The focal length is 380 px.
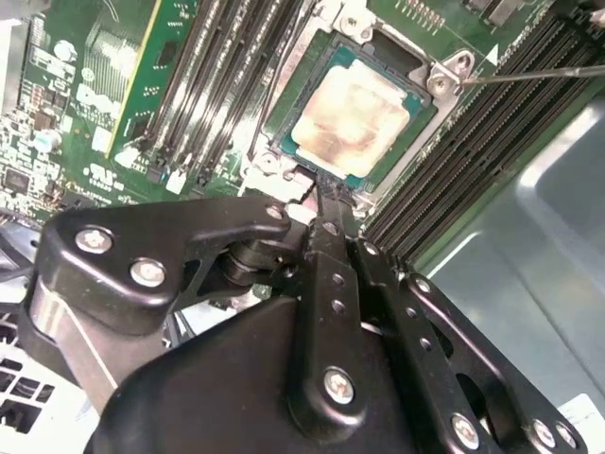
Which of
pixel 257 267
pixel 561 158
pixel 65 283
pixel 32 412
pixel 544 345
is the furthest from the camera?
pixel 32 412

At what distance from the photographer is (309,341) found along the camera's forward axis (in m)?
0.068

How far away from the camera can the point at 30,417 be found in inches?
7.88

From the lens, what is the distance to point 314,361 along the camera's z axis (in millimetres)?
64

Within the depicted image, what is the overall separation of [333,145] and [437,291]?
84mm

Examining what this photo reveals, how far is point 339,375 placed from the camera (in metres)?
0.064

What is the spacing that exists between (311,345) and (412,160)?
0.141 m

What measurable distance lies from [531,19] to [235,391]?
17.8 cm

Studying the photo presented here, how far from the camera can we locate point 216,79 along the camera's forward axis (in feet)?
0.534

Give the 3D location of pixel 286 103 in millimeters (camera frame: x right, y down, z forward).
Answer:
(-6, -55, 169)

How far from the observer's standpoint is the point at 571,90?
0.165 m

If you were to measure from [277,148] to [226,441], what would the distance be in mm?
143

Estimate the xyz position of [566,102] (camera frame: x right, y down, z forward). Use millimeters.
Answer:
(121, -56, 169)

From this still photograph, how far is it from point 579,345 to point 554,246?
0.043 m

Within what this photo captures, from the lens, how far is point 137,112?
0.149 m

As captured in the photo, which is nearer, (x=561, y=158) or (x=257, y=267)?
(x=257, y=267)

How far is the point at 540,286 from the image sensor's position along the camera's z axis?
15.7 cm

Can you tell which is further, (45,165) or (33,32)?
(45,165)

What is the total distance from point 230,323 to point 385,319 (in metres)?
0.041

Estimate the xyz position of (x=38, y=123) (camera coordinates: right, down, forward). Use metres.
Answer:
(-0.122, -0.047, 0.172)

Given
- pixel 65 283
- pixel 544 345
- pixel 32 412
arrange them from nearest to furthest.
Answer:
pixel 65 283 < pixel 544 345 < pixel 32 412

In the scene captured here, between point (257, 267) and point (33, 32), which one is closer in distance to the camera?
point (257, 267)

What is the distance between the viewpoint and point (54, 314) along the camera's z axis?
0.067 meters
